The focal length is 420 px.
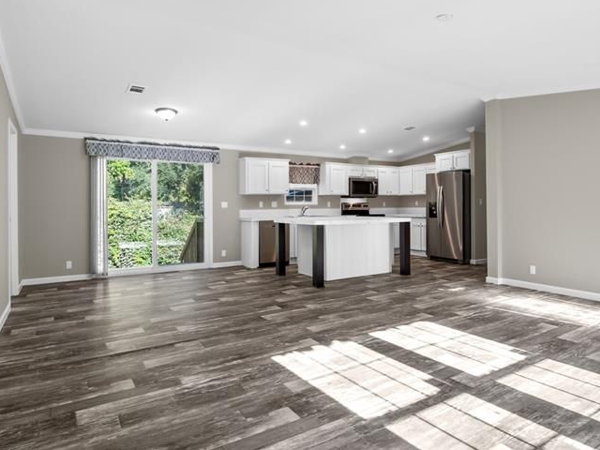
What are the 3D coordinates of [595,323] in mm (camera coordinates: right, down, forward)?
(2931, 975, 3878)

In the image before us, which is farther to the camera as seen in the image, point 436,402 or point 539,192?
point 539,192

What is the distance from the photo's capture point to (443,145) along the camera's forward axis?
912cm

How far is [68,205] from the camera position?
23.1 ft

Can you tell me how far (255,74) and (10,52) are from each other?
8.04 feet

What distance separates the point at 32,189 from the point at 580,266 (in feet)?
25.7

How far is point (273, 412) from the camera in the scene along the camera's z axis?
8.27 ft

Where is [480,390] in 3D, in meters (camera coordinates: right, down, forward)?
(1.17, 1.06, 2.63)

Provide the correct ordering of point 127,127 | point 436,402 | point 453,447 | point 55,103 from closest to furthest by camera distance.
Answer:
point 453,447 < point 436,402 < point 55,103 < point 127,127

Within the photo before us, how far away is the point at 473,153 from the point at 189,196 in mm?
5436

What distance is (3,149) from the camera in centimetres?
452

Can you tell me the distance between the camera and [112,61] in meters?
4.71

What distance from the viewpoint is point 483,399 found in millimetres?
2499

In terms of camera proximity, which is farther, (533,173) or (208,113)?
(208,113)

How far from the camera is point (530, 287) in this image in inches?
215

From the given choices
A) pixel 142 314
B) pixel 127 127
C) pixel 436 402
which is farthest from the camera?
pixel 127 127

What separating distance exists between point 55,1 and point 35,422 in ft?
10.2

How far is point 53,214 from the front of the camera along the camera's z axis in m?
6.95

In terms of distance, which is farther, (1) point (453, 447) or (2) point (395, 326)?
(2) point (395, 326)

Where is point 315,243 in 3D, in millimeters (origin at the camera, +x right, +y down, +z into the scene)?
(258, 250, 6109)

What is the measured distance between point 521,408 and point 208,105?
542cm

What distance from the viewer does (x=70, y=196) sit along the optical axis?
7.05m

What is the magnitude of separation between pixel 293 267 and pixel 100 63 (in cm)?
465
